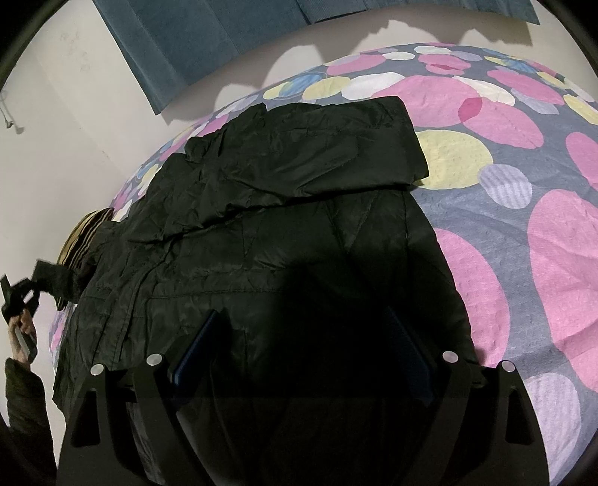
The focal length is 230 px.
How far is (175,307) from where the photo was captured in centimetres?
15.7

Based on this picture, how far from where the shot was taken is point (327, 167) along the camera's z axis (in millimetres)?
156

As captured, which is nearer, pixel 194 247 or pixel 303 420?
pixel 303 420

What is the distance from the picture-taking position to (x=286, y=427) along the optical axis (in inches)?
3.28

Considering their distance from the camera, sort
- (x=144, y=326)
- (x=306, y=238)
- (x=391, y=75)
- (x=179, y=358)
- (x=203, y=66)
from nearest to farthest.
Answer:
(x=179, y=358) → (x=306, y=238) → (x=144, y=326) → (x=391, y=75) → (x=203, y=66)

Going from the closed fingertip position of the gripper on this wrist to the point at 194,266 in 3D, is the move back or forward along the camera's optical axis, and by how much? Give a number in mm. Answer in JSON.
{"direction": "forward", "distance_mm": 45}

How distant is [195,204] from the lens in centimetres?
21.2

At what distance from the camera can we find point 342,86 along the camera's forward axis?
1.081 ft

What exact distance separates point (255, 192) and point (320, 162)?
5.7 centimetres

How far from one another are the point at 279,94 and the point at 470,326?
0.54 metres

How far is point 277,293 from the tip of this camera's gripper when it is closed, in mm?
20

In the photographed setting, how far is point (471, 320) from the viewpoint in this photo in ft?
0.29

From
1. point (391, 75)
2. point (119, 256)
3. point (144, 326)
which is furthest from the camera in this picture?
point (391, 75)

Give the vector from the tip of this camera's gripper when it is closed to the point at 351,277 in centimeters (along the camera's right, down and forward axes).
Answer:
(2.5, -2.2, -1.0)

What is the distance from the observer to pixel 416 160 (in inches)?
5.29

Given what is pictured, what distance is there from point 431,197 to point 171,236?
0.24 metres

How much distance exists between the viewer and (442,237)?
0.12 m

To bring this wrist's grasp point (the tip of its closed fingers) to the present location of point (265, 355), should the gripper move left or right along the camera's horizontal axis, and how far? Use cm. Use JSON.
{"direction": "left", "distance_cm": 2.0}

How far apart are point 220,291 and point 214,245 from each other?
4.7 cm

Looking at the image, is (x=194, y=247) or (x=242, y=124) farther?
(x=242, y=124)

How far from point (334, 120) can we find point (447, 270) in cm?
17.4

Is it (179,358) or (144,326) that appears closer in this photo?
(179,358)

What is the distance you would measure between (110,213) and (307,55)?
831mm

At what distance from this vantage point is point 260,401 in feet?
0.31

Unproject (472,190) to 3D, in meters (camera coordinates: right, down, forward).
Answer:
(0.124, -0.044, 0.129)

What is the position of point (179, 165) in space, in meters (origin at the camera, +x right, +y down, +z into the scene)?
(-0.227, -0.157, 0.359)

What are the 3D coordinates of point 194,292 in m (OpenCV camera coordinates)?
(-0.081, 0.031, 0.157)
